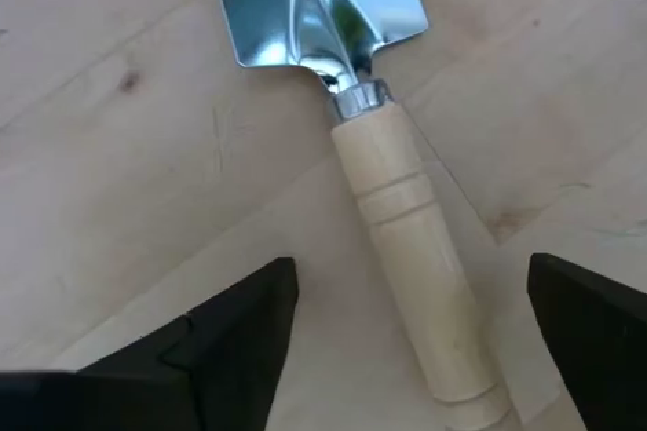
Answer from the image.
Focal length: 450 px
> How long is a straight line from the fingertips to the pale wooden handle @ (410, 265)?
1.5 cm
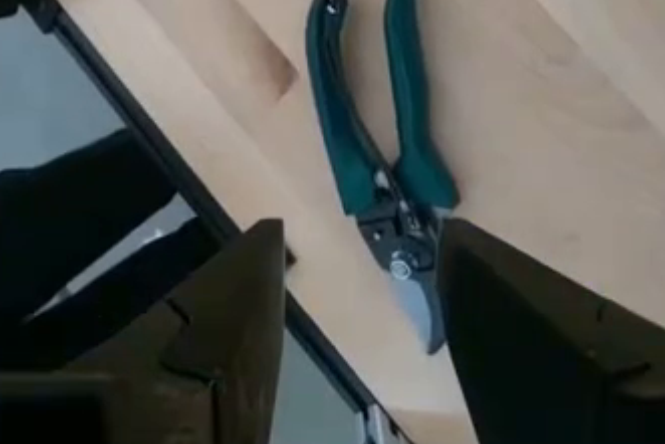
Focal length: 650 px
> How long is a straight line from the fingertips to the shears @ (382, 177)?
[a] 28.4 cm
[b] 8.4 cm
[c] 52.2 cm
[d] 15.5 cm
d
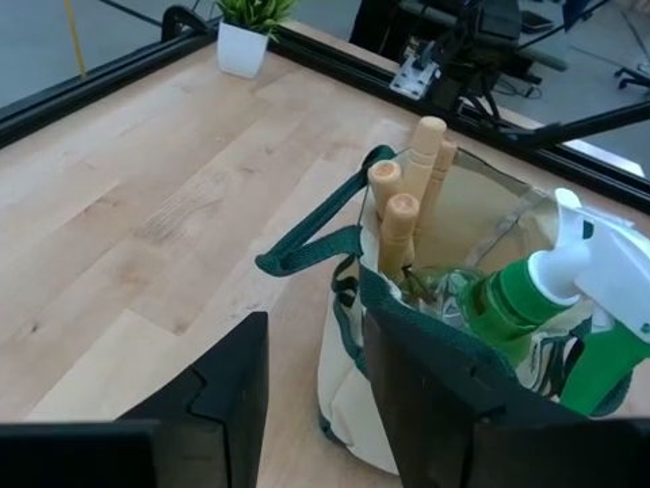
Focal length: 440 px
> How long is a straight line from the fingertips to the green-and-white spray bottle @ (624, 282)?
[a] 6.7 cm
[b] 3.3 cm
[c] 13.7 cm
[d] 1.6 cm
c
